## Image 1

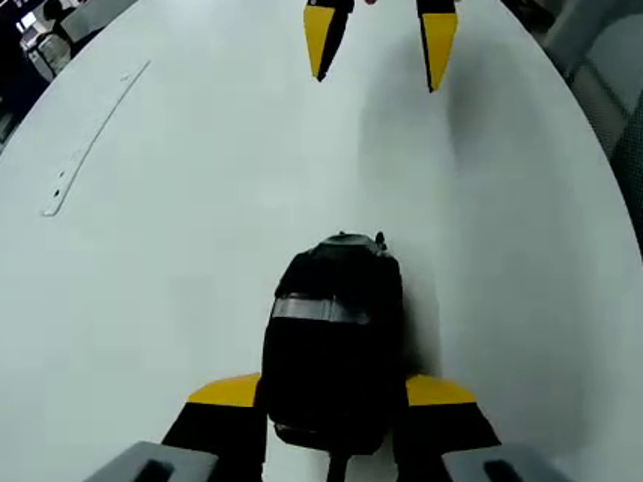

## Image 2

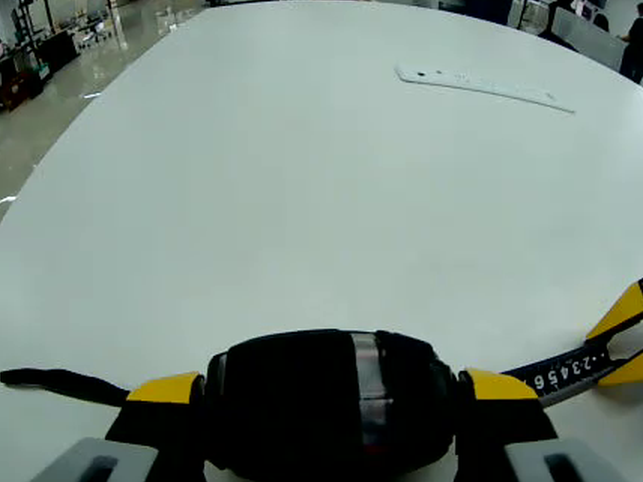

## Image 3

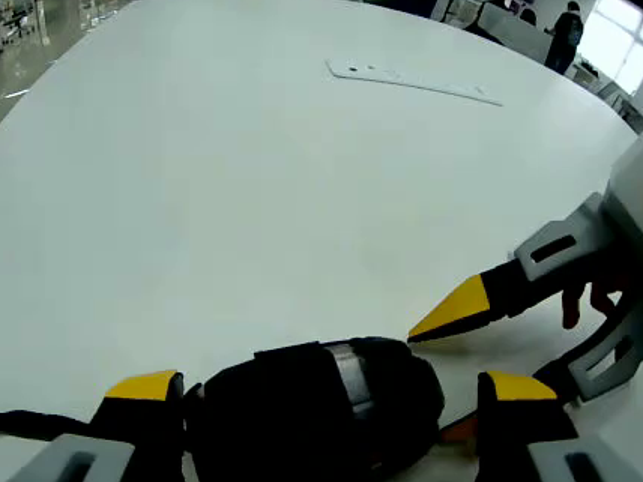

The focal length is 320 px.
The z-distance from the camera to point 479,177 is 0.28 metres.
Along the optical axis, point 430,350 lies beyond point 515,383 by 0.08 metres.
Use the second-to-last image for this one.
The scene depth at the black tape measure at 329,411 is 0.08 metres.
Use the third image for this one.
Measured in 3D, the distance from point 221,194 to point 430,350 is 0.17 metres.
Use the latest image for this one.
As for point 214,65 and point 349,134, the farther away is point 214,65.
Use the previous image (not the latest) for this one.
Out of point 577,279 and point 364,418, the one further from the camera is point 577,279.
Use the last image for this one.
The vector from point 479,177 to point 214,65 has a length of 0.34 metres.
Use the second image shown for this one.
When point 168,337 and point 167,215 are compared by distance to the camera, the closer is point 168,337.
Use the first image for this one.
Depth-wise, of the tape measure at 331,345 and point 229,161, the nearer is the tape measure at 331,345.
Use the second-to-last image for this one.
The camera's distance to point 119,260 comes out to 0.19 metres.
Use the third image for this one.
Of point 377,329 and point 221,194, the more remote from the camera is point 221,194.
